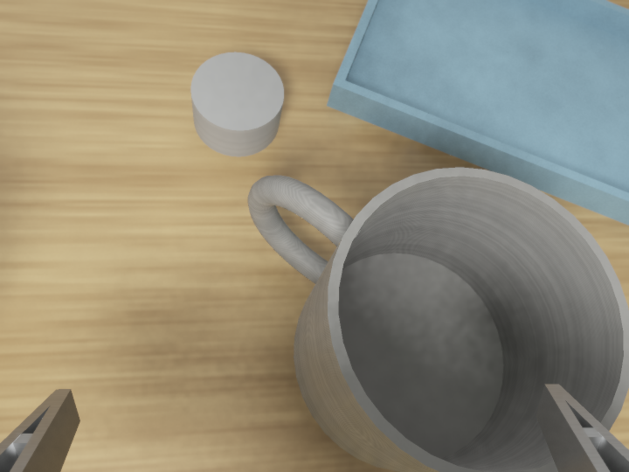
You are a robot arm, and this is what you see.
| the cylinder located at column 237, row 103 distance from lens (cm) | 23 |
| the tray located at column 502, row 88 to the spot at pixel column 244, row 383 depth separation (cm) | 7 |
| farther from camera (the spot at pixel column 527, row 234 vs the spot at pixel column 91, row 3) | spot at pixel column 91, row 3 |
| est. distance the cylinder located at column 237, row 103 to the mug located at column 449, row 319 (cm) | 13 |
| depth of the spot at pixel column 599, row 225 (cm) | 26 |
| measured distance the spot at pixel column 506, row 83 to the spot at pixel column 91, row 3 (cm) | 21 |
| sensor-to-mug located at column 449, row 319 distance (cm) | 23 |
